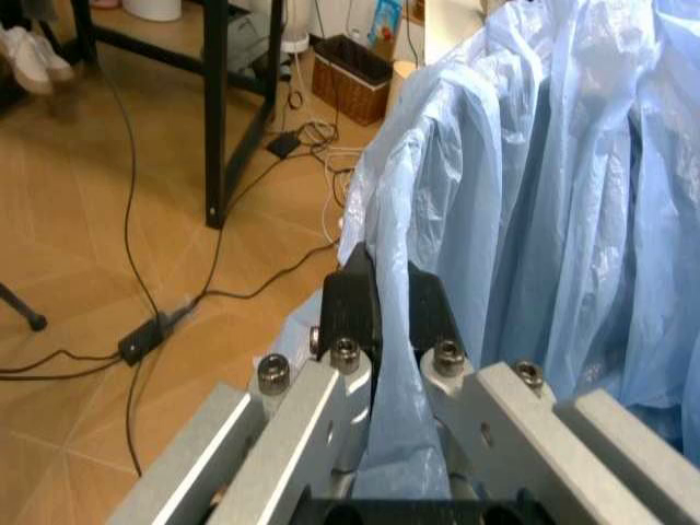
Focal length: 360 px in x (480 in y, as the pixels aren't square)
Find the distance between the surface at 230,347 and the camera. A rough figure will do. 0.99 meters or so.
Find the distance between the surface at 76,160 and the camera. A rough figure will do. 1.27 meters or so.
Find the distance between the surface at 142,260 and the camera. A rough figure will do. 1.08 meters or so.
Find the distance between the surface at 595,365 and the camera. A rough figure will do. 0.16 meters or so.
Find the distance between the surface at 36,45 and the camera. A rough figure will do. 1.23 meters or so.
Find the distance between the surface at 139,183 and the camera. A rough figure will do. 1.28 meters or so.
